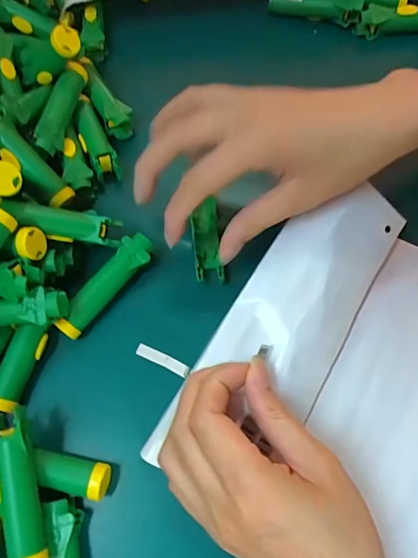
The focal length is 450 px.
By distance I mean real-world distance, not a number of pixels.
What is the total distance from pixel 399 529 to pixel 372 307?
137mm

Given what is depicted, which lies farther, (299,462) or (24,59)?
(24,59)

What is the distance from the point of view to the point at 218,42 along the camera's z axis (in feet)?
1.391

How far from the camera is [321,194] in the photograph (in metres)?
0.247

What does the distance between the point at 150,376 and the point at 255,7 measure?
333 millimetres

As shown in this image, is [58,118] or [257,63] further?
[257,63]

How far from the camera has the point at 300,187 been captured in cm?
24.6

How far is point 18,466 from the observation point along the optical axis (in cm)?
23.8

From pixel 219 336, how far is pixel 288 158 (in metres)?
0.110

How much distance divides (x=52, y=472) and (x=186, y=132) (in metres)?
0.207

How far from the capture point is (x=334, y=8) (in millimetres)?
377

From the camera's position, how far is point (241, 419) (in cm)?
26.1

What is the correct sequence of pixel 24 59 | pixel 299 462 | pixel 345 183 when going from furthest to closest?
pixel 24 59, pixel 345 183, pixel 299 462

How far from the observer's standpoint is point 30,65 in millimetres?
359

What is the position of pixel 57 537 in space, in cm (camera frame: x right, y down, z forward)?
(-8.2, 13.9, 24.0)

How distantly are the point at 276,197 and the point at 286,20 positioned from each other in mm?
238

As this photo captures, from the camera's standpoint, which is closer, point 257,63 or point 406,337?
point 406,337

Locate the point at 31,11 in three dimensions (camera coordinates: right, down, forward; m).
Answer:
(-0.149, -0.225, 0.375)

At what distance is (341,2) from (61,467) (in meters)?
0.411

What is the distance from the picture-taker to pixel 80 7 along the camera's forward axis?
37.8 cm

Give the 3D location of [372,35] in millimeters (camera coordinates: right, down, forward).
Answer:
(140, -208, 382)

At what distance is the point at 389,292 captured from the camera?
1.035 feet

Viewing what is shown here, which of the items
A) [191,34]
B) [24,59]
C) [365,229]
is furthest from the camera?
[191,34]
